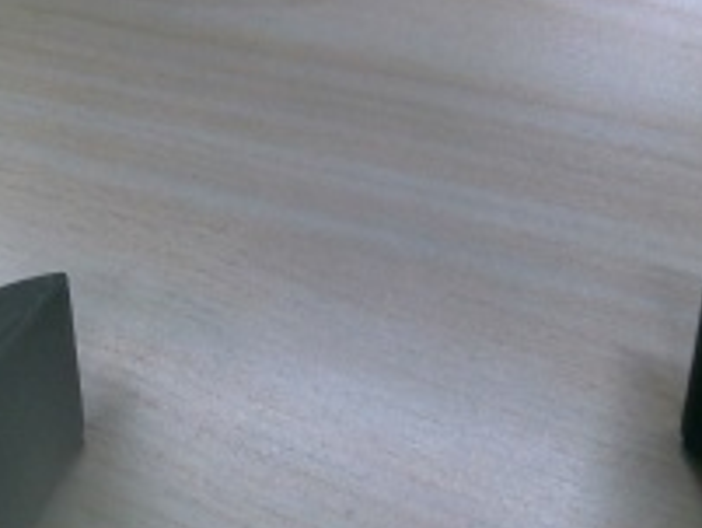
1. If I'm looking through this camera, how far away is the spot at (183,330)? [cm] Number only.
10.8
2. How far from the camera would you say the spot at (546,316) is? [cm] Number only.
11.1
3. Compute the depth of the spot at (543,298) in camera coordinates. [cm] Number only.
11.3
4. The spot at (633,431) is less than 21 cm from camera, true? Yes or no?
Yes.
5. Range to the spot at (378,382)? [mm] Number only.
106
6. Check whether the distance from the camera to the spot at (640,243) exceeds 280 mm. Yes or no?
No.
